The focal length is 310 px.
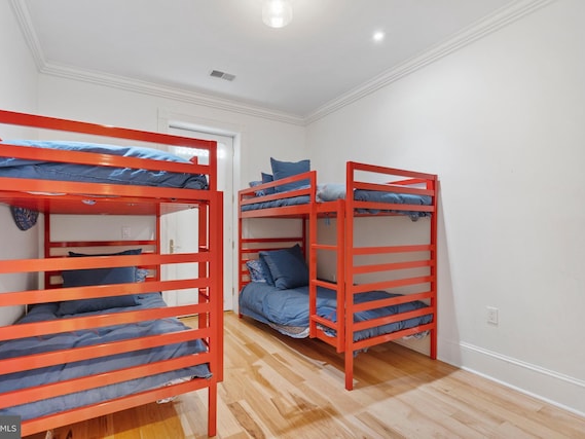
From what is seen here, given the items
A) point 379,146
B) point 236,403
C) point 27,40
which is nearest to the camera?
point 236,403

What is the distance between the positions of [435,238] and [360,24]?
1.71 metres

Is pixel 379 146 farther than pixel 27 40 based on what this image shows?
Yes

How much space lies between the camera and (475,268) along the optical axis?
232cm

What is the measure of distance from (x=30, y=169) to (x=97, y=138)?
1.97m

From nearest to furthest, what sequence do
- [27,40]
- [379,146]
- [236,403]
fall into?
[236,403] < [27,40] < [379,146]

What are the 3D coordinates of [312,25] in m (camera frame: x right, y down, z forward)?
(0.14, -1.39, 2.21)

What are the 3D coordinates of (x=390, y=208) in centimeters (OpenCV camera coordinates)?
(69, -8, 222)

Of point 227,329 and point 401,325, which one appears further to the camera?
point 227,329

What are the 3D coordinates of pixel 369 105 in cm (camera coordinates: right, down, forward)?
(78, -117, 318)

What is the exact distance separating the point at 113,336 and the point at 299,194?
60.9 inches

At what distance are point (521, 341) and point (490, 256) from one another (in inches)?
22.3

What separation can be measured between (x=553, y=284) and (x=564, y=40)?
57.5 inches

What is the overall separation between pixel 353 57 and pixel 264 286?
7.60 ft

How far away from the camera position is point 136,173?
4.51ft

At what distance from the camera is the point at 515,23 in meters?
2.11

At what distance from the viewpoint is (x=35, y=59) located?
2.46 m

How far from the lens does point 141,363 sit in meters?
1.42

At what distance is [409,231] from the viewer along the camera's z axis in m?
2.77

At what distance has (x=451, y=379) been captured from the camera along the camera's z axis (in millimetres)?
2181

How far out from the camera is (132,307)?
2.27m

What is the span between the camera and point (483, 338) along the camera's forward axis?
2.26 metres

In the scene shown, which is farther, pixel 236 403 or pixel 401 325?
pixel 401 325
